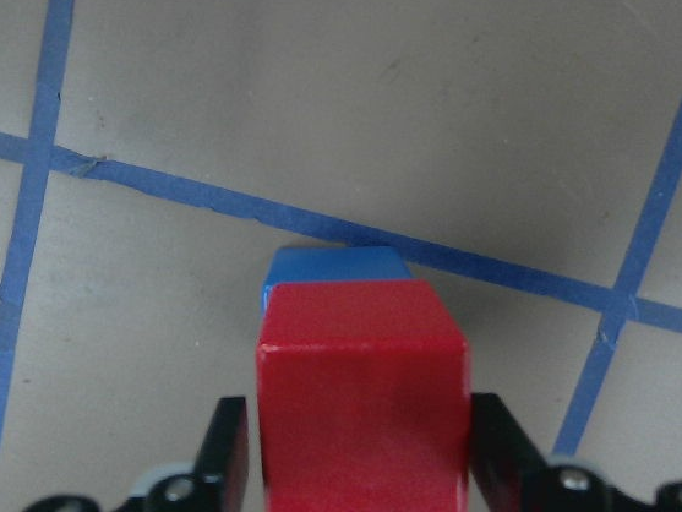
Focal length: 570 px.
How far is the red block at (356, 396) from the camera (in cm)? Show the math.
True size ≈ 4.9 cm
Opposite edges: (258, 396), (469, 396)
Apparent size = 469 − 258 = 211 px
Depth = focal length × true size / apparent size = 570 × 4.9 / 211 = 13.2 cm
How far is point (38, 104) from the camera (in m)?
0.22
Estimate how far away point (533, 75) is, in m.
0.21
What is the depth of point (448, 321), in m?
0.14
